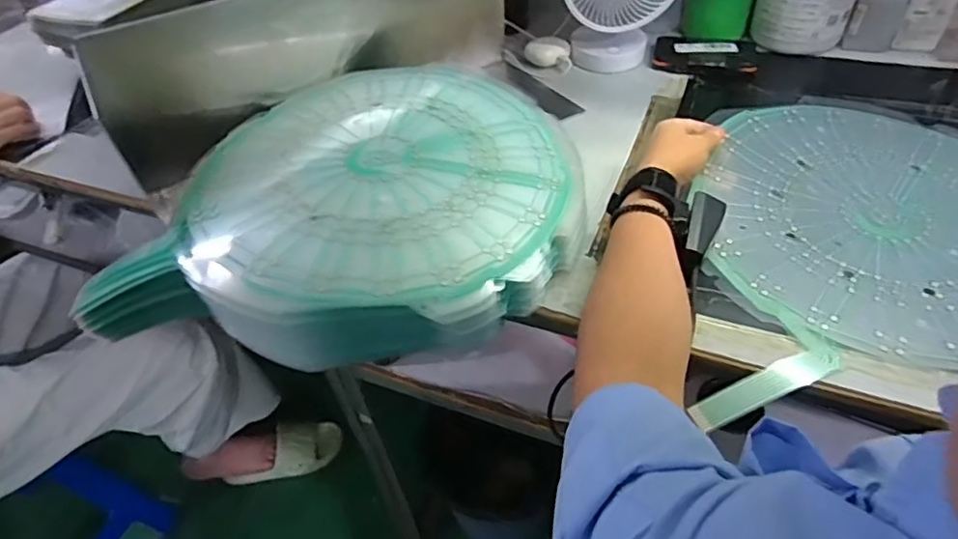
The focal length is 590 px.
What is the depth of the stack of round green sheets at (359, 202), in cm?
55.4
